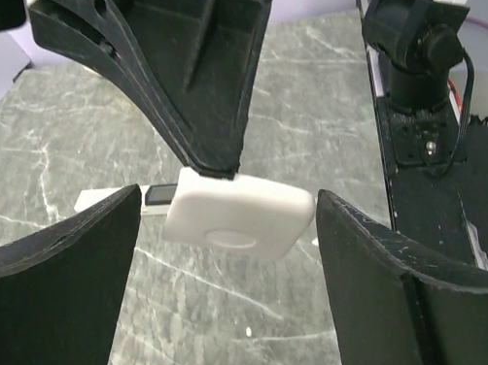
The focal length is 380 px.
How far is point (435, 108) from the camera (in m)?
0.42
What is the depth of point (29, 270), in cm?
7.4
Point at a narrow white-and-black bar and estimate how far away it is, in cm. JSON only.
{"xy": [160, 195], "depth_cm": 44.3}
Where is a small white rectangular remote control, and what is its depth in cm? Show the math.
Location: (238, 214)
Edge pixels: (173, 201), (306, 227)
Span in the image = √((306 - 173)² + (227 - 201)²) = 136 px
Physical span ≈ 4.7 cm
Depth = focal length × physical span / span in the image = 380 × 4.7 / 136 = 13.1 cm
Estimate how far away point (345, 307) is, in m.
0.11
